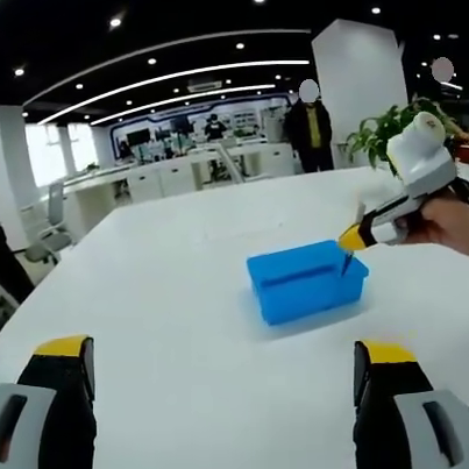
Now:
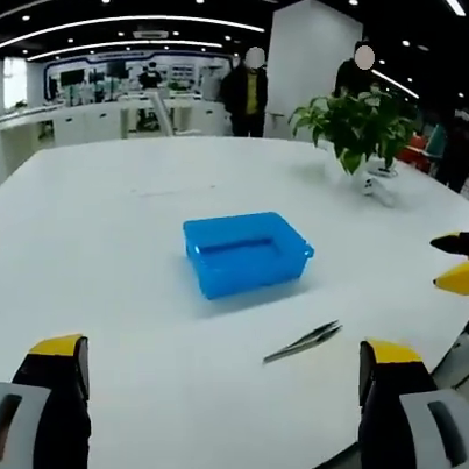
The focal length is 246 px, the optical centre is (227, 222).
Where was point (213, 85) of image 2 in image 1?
[275, 126]
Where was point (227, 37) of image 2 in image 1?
[277, 76]
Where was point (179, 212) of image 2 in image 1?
[245, 251]
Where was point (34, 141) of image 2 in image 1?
[110, 200]
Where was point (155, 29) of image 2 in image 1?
[207, 81]
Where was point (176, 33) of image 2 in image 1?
[228, 81]
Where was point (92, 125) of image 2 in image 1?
[166, 180]
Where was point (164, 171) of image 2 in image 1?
[234, 216]
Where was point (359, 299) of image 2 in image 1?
[420, 314]
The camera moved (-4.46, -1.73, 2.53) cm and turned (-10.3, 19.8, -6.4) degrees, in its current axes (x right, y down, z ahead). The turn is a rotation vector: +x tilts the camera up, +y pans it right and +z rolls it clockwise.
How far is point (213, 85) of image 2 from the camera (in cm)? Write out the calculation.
Match in image 1: (275, 126)
Lens distortion: too large to triangulate
Depth ≈ 287.1 cm
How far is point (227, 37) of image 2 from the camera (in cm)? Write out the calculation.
Match in image 1: (277, 76)
Lens distortion: too large to triangulate
Depth ≈ 413.5 cm
